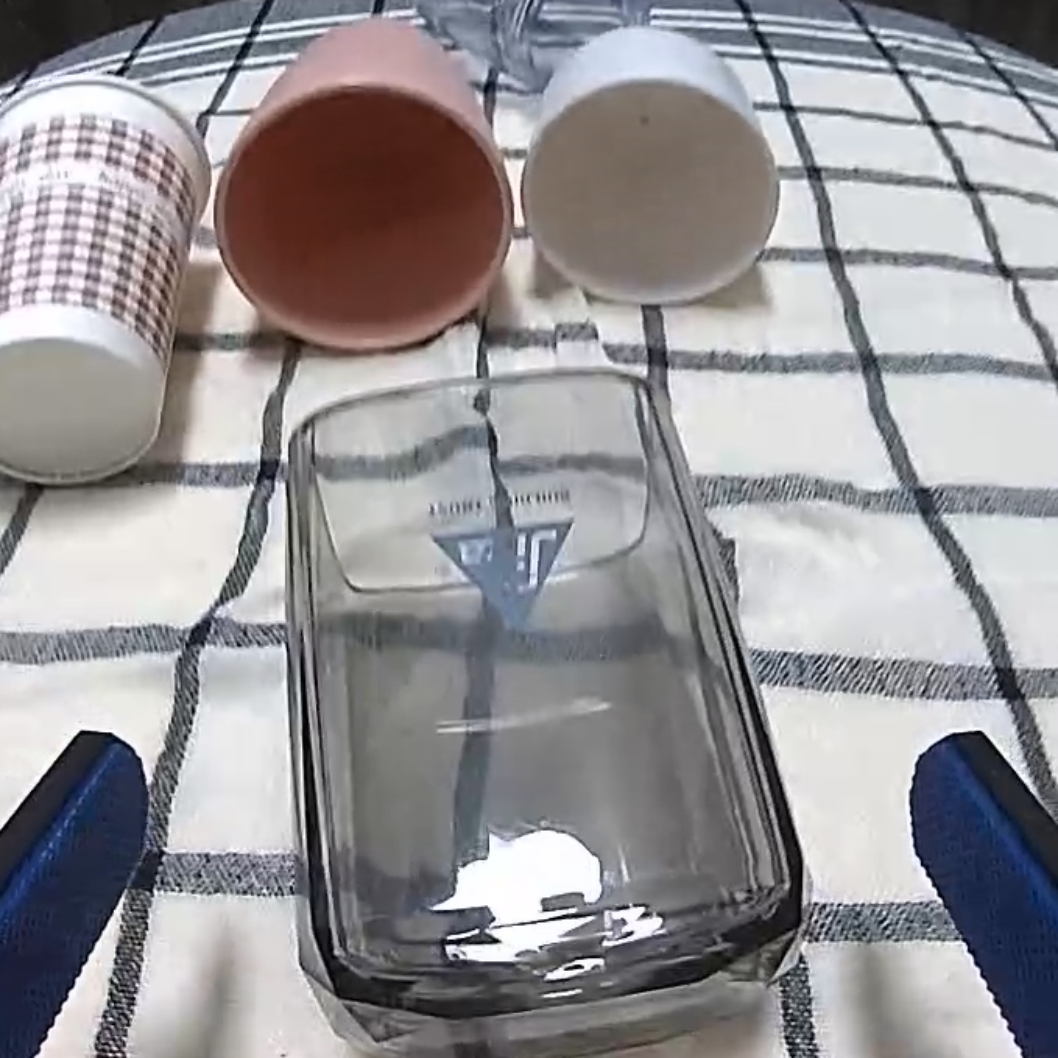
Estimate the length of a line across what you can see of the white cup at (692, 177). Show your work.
Physical size ≈ 6.5 cm
Endpoints: (534, 135), (778, 201)
Size in the image = sqrt((778 - 534)^2 + (201 - 135)^2) = 253 px
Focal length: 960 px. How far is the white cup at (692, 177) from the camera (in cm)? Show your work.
Depth = focal length * physical size / size in the image = 960 * 6.5 / 253 = 24.7 cm
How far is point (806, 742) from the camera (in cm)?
16.6
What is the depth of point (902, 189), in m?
0.310
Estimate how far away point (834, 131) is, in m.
0.340
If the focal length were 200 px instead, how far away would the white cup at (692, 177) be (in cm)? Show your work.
Depth = focal length * physical size / size in the image = 200 * 6.5 / 253 = 5.1 cm
